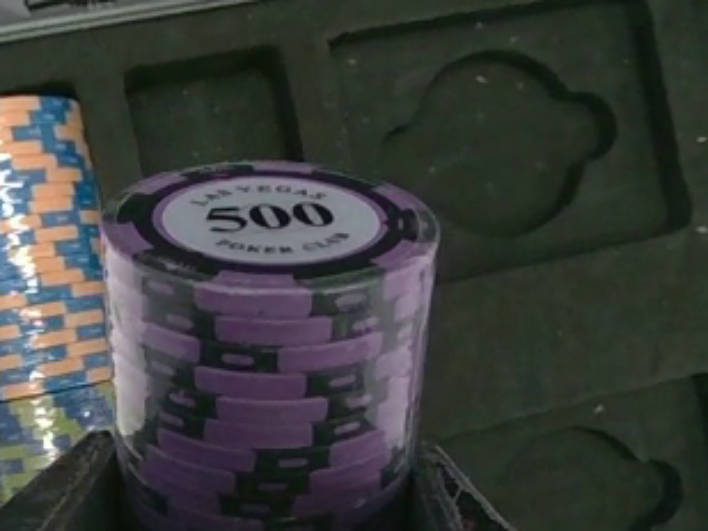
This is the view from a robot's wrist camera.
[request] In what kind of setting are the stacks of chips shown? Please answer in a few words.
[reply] A dark, recessed storage case
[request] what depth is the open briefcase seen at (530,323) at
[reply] 266 mm.
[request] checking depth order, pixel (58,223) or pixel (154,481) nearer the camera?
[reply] Pixel (154,481).
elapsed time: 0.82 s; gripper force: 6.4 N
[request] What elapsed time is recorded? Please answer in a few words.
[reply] 0.82 s
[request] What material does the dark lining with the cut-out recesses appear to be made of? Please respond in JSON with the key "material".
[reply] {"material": "foam"}
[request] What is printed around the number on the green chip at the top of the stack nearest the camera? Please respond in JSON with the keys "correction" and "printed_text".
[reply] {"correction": "The chip at the top of the nearest stack is purple and black with a pale centre, not green.", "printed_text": "LAS VEGAS POKER CLUB"}
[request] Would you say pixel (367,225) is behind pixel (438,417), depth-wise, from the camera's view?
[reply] No.
